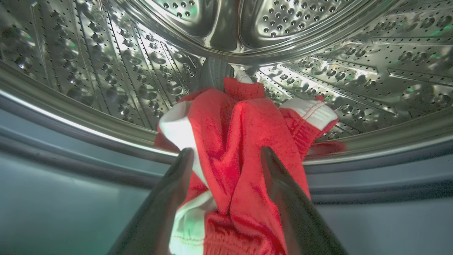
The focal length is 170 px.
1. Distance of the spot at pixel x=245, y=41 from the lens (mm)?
321 mm
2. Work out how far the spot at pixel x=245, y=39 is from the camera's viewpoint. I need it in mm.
319 mm
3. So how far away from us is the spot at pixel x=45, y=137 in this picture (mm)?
110 mm
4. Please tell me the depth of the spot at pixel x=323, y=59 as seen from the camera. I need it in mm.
281 mm
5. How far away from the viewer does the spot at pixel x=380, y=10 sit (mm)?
232 mm
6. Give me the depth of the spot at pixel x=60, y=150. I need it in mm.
114 mm
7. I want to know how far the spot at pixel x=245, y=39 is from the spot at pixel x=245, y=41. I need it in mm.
3 mm
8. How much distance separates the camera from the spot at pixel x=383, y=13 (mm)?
231 mm
